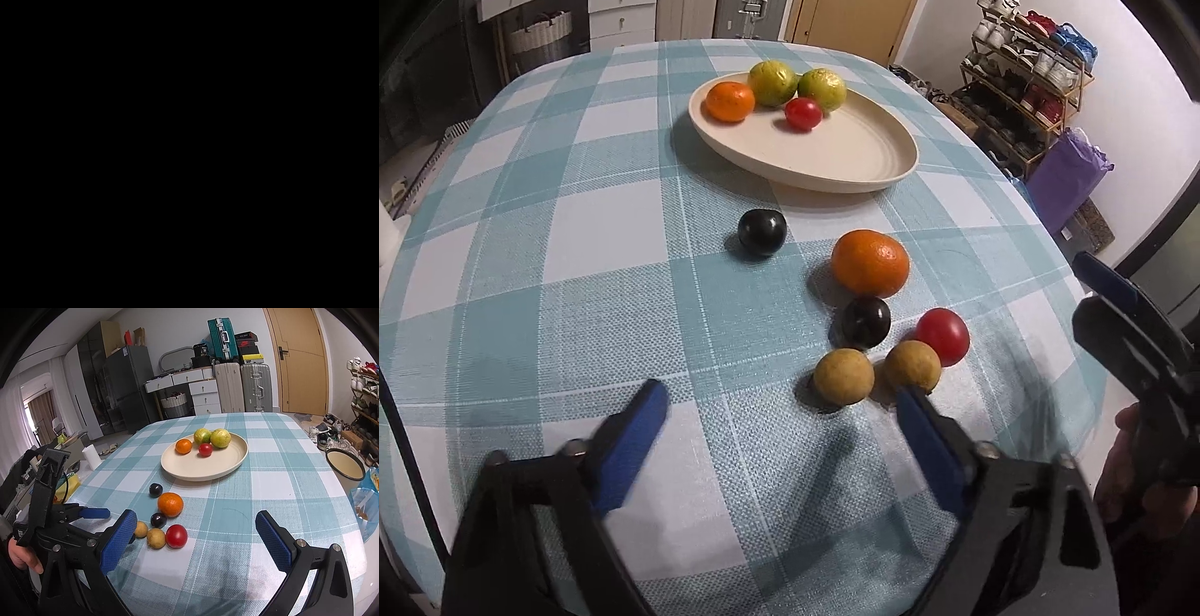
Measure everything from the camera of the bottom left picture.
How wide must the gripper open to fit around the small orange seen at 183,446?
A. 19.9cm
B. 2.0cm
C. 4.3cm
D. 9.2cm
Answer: C
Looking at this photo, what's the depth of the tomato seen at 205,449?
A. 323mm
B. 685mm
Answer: A
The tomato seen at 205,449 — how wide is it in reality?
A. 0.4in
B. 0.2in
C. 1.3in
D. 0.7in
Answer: C
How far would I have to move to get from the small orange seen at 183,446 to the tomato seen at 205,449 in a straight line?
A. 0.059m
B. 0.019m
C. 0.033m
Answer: A
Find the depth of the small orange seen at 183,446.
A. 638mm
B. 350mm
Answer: B
